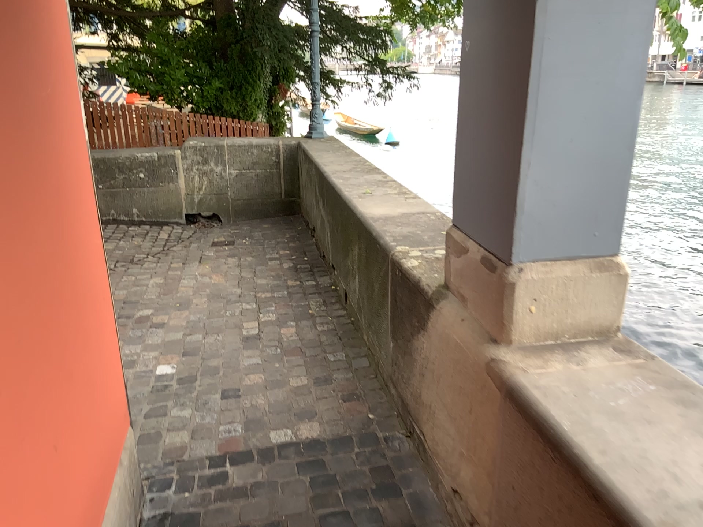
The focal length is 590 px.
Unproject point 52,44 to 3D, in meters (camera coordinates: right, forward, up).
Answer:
(-0.69, 1.38, 0.52)

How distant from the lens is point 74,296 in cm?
140

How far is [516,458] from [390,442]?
3.23ft

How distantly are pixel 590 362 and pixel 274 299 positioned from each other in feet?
8.53

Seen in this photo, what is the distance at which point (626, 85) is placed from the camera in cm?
139

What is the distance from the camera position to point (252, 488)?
2.04 m

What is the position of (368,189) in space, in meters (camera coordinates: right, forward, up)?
(0.14, 3.57, 0.45)

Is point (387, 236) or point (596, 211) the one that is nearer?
point (596, 211)

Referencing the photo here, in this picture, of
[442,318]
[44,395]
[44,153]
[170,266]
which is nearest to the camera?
[44,395]

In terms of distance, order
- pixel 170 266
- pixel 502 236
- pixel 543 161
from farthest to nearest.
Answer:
pixel 170 266 > pixel 502 236 > pixel 543 161

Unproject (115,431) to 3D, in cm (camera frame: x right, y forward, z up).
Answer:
(-68, 173, -49)

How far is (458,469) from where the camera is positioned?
5.92 feet

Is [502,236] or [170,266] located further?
[170,266]

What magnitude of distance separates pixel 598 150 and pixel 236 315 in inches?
100

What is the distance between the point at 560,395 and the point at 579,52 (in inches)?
30.8

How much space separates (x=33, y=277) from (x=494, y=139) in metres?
1.12

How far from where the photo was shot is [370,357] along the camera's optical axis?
9.63 ft

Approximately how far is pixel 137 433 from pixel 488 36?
6.16 feet

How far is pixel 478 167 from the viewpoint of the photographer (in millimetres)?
1611

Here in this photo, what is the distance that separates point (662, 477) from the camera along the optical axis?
1.05 m

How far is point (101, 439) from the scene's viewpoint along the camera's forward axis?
1572 mm

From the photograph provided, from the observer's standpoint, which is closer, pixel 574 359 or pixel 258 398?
pixel 574 359

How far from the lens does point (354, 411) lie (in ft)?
8.20
